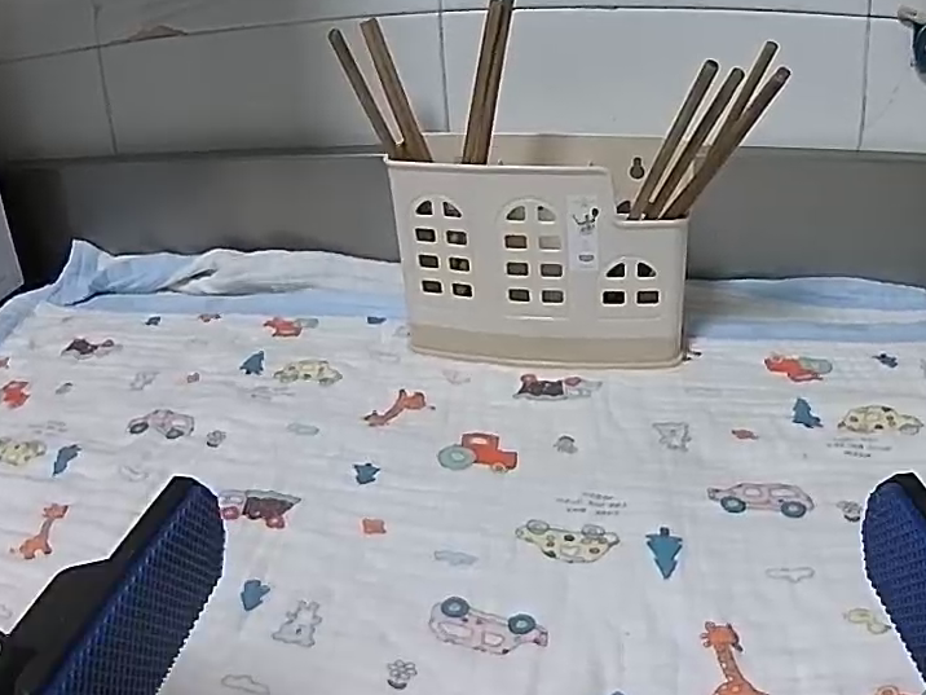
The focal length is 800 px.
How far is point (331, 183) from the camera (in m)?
0.64
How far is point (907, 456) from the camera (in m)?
0.43
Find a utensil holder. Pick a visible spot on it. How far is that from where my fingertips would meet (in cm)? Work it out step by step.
Where the fingertips would meet: pixel (543, 480), depth ≈ 12.9 cm
Utensil holder: pixel (528, 259), depth ≈ 51.2 cm
Ahead = object depth - fingertip depth = 51.2 - 12.9 = 38.3 cm
Right of the fingertips ≈ -0.7 cm
Down from the fingertips ≈ -3.7 cm
Distance = sqrt(ahead^2 + right^2 + down^2) = sqrt(38.3^2 + (-0.7)^2 + (-3.7)^2) = 38.5 cm
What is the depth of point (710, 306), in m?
0.60
